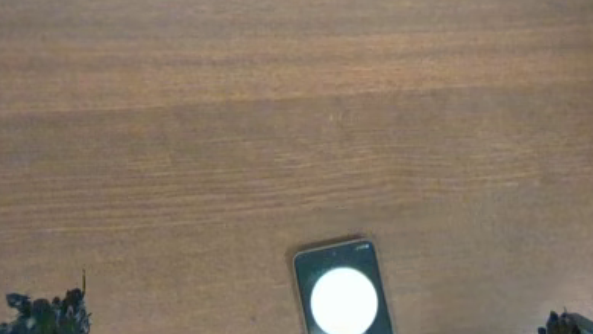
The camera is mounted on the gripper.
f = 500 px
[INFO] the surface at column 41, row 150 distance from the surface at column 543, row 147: 46.2 cm
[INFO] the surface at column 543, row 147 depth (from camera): 47.9 cm
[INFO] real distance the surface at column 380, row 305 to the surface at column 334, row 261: 5.4 cm
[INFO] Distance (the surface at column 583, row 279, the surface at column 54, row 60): 52.2 cm
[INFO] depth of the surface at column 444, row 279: 43.5 cm
